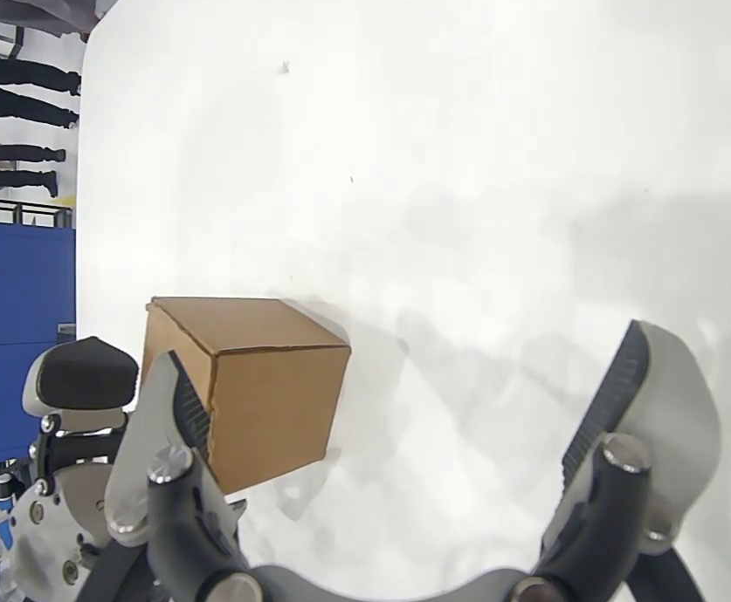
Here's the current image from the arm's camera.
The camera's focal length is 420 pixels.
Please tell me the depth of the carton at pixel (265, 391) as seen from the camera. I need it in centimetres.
20.6
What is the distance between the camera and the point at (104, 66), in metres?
0.572
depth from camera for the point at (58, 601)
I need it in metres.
0.194
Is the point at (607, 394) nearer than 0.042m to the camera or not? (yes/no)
No
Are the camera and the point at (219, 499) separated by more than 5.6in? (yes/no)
No
